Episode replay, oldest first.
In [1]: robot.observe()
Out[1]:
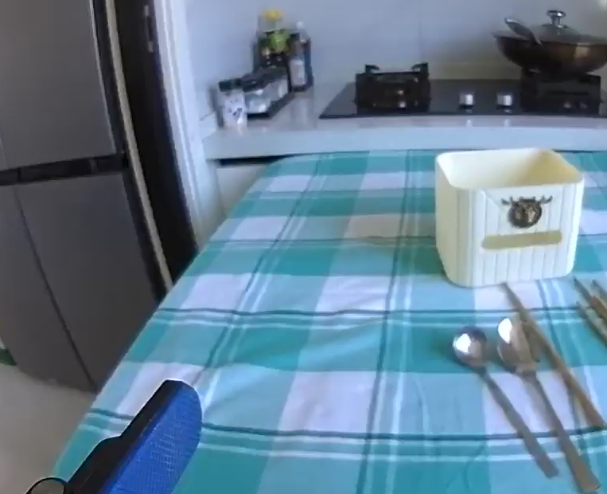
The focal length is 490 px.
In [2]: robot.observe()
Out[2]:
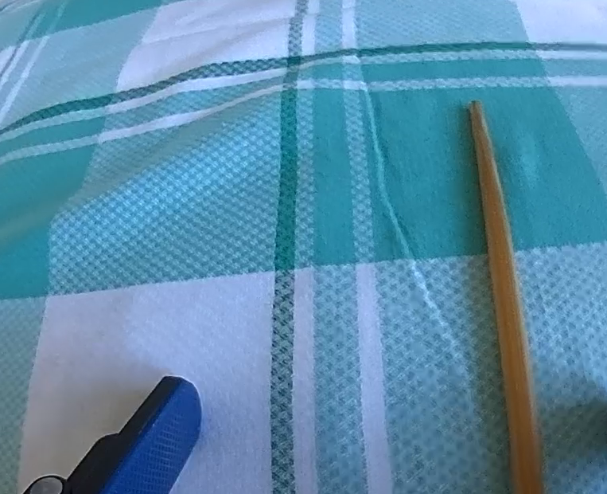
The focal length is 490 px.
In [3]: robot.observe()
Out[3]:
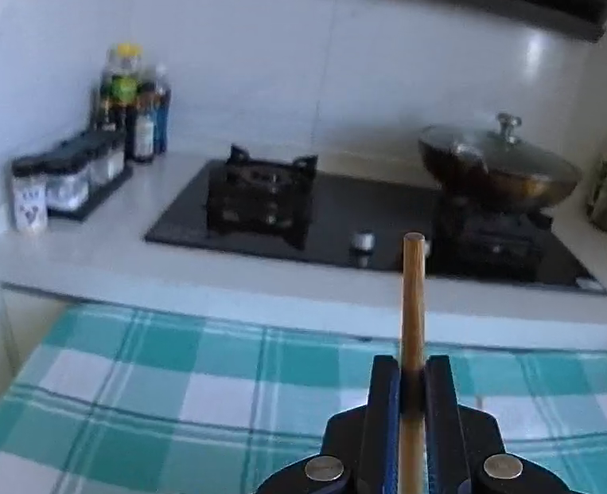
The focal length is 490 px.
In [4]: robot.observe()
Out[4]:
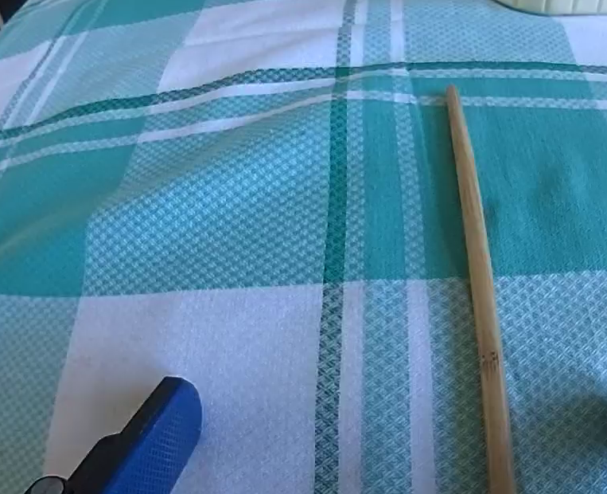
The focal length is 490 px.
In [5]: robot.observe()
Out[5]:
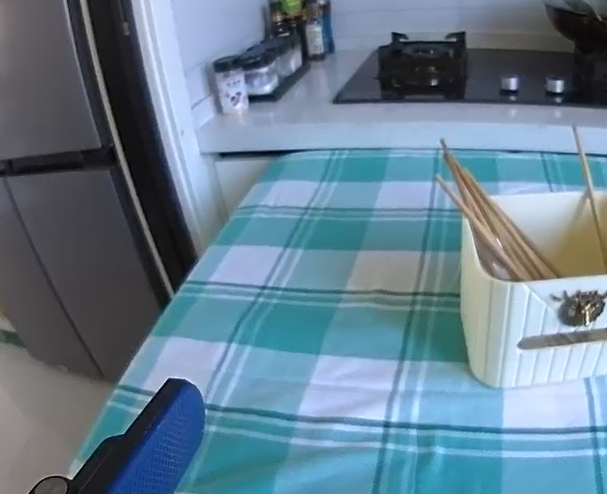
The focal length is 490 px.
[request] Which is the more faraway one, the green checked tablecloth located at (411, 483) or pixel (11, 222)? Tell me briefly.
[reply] Pixel (11, 222) sits farther back.
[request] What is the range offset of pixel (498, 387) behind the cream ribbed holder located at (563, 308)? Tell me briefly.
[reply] Pixel (498, 387) is 6.3cm farther back.
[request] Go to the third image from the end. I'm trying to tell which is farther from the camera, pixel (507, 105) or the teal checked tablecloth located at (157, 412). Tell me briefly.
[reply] Pixel (507, 105) is deeper.
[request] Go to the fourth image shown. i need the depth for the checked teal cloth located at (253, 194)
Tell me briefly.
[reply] Roughly 15.2cm from the viewpoint.
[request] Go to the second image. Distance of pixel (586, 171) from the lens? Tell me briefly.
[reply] About 13.6cm from the camera.
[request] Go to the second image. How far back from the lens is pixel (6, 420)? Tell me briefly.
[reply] Maybe 12.3cm.
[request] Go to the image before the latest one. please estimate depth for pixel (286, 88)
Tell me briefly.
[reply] Around 18.3cm.
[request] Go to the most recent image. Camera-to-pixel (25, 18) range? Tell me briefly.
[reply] Approximately 81.6cm.
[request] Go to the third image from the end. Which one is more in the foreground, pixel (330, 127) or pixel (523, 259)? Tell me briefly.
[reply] Pixel (523, 259) is the nearer one.
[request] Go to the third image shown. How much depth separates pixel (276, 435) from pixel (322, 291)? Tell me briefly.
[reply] Pixel (322, 291) is farther by 16.4cm.
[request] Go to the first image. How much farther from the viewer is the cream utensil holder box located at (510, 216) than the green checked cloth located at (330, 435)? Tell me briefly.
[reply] About 10.3cm.
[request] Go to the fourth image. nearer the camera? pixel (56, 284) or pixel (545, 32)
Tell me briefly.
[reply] Looks like pixel (56, 284).
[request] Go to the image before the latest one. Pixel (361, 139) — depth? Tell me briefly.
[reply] I'd estimate 15.9cm.
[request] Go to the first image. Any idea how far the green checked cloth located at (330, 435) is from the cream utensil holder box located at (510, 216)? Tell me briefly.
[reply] Close to 29.8cm.
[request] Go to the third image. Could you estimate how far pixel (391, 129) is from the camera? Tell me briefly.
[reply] That's 111.2cm.
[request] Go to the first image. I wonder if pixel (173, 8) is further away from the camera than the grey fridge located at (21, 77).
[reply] no
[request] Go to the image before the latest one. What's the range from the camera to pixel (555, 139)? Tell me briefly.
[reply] 14.7cm.
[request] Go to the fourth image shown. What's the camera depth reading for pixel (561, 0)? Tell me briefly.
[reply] 18.5cm or so.
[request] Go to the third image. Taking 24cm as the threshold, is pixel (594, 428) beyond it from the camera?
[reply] yes
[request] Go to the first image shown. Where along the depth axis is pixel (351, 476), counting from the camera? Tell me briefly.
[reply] Pixel (351, 476) sits about 35.3cm away.
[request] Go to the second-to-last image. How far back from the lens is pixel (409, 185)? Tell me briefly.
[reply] About 14.5cm from the camera.
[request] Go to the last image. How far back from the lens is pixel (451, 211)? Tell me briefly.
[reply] Around 64.3cm.
